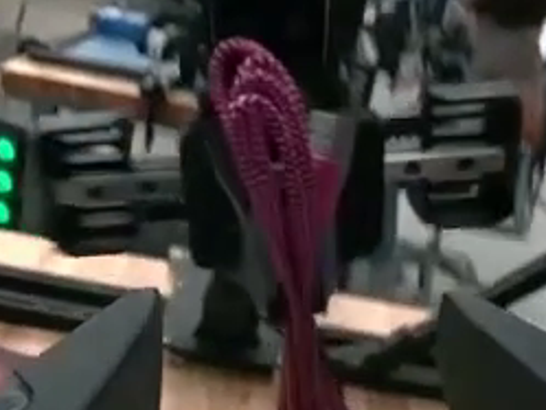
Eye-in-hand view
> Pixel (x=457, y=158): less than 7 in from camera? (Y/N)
N
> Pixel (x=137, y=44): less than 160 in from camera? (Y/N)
Y
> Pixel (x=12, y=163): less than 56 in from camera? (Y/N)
N
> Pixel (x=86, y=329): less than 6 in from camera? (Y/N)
Y
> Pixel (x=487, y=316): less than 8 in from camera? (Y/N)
Y
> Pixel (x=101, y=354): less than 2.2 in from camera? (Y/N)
N
